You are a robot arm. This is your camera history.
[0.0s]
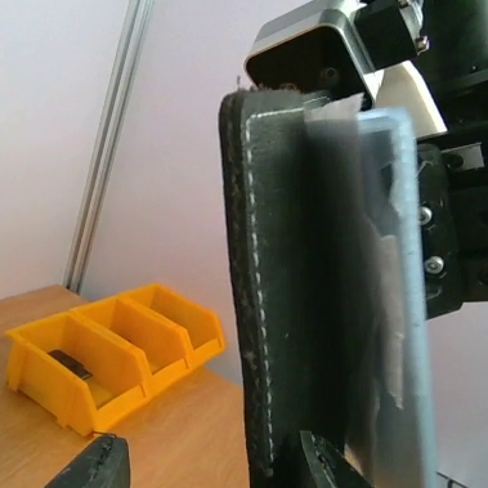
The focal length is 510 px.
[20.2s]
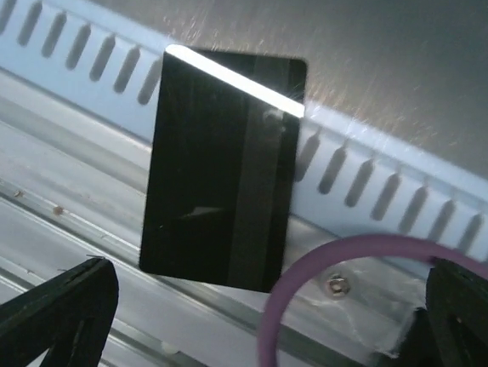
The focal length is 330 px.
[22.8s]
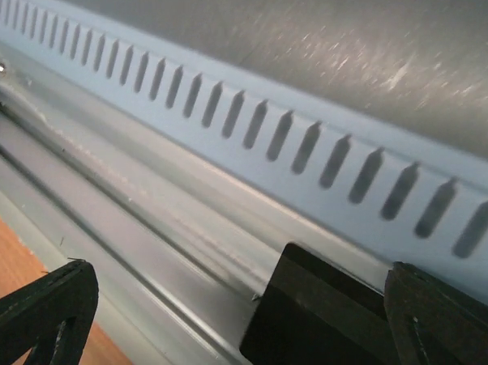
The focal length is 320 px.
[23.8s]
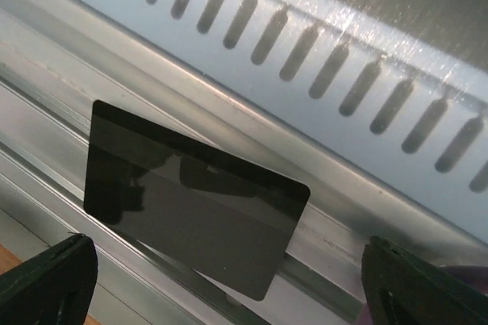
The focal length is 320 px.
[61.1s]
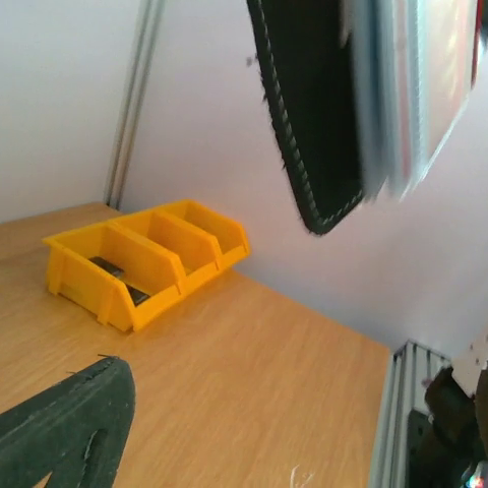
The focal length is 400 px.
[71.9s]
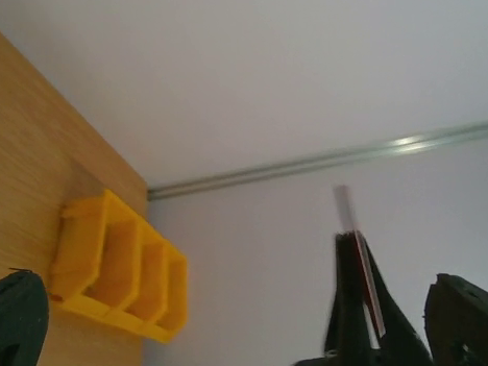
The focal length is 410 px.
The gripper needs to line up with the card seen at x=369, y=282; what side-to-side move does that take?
2.3in right.
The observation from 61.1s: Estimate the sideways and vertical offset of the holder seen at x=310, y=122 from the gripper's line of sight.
0.0in right; 2.3in up.
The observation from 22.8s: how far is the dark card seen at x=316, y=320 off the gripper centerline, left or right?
1.0in right.
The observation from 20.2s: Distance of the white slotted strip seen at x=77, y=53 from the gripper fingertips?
4.4in.
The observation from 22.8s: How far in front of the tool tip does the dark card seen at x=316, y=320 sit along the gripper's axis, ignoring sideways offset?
0.3in.
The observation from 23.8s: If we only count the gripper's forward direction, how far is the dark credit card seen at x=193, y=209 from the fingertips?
1.0in.
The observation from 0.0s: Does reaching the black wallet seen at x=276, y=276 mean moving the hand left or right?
Right.
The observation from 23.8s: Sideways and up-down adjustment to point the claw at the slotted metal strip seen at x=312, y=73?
1.0in right; 1.9in up.
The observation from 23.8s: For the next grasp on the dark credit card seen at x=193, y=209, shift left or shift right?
Left.
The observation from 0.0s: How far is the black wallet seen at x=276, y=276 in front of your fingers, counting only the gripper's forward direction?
0.6in.
